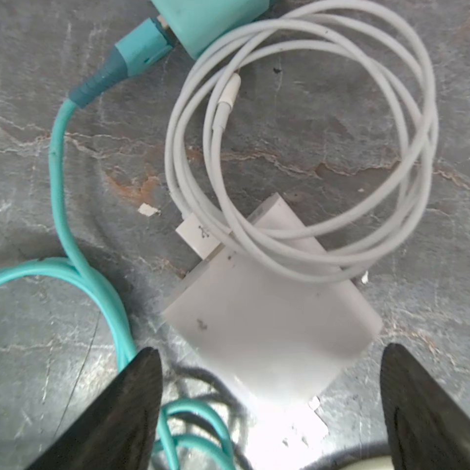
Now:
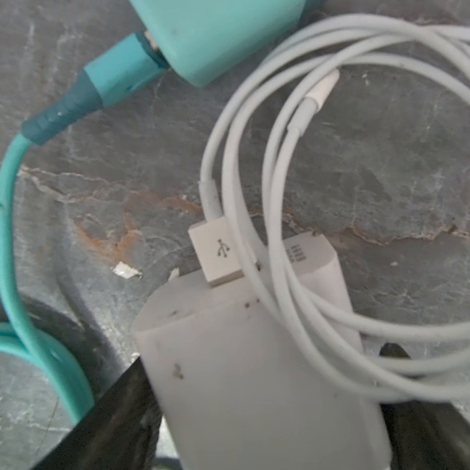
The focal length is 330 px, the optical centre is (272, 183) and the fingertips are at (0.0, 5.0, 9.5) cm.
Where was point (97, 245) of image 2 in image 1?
[124, 191]
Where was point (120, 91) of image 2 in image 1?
[140, 62]
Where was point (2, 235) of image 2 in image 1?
[55, 176]
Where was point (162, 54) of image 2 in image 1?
[170, 30]
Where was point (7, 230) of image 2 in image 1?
[59, 173]
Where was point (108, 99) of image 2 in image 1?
[131, 68]
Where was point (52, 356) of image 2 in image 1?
[95, 278]
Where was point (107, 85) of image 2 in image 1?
[131, 56]
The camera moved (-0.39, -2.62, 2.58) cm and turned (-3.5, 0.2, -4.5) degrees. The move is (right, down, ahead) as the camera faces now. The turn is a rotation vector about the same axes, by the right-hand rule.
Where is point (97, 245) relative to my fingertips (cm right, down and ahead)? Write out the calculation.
Same point in image 1: (124, 191)
Lens distortion: small
Without the rotation = (124, 191) rotated by (3.5, -0.2, 4.5) degrees = (123, 159)
Parallax in y = 159 - 245 = -86 px
Pixels from centre = 159 - 183 = -24 px
Depth = (focal length · move down - pixels from centre · move ahead) / parallax = (330 · (-2.62) - (-24) · 2.58) / (-86) = (-864.6 - (-61.92)) / (-86) = -802.68 / (-86) = 9.3 cm
Right of the camera = (x - centre x) · depth / focal length = (97 - 272) · 9.3 / 330 = -4.9 cm
Down from the camera = (y - centre y) · depth / focal length = (245 - 183) · 9.3 / 330 = 1.7 cm
Offset = (right, down, depth) - fingertips = (-4.9, 1.7, 9.3) - (0.0, 5.0, 9.5) = (-4.9, -3.3, -0.2) cm
Between the fingers? no
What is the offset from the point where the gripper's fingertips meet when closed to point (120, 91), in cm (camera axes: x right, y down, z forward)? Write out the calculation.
Same point in image 1: (140, 62)
Lens distortion: small, but non-square pixels can throw off triangulation
Estimated depth ≈ 8.1 cm
Right of the camera ≈ -3.7 cm
Down from the camera ≈ -2.1 cm
Offset = (right, down, depth) - fingertips = (-3.7, -2.1, 8.1) - (0.0, 5.0, 9.5) = (-3.7, -7.1, -1.4) cm
Between the fingers? no
